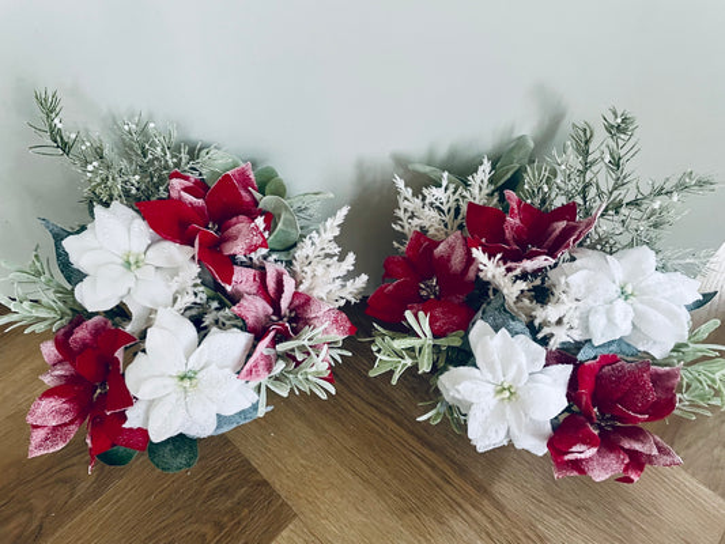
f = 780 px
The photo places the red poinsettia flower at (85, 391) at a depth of 64.1 centimeters.
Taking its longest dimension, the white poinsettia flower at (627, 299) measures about 11.8 centimeters.
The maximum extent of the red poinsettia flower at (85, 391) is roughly 12.1 centimeters.
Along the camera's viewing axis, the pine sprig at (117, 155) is 71.0 centimeters out.
